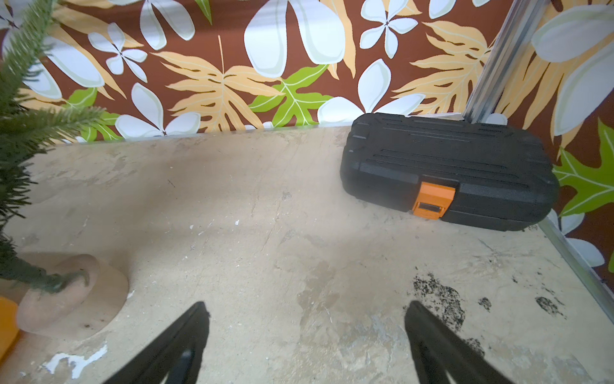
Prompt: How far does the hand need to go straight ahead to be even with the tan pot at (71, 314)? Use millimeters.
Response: Something like 80 millimeters.

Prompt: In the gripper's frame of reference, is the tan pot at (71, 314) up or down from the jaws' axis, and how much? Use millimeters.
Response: Move 114 millimeters down.

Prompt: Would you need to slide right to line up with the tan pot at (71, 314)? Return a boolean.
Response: False

